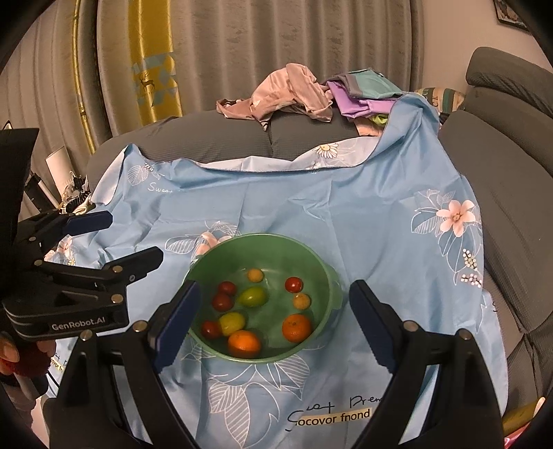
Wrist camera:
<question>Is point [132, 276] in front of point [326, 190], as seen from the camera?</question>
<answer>yes</answer>
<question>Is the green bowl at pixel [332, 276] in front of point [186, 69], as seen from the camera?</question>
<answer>yes</answer>
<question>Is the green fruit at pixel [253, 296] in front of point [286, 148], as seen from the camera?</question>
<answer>yes</answer>
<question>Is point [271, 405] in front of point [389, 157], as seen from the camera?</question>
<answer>yes</answer>
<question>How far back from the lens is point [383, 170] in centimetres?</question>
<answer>approx. 53.4 cm</answer>
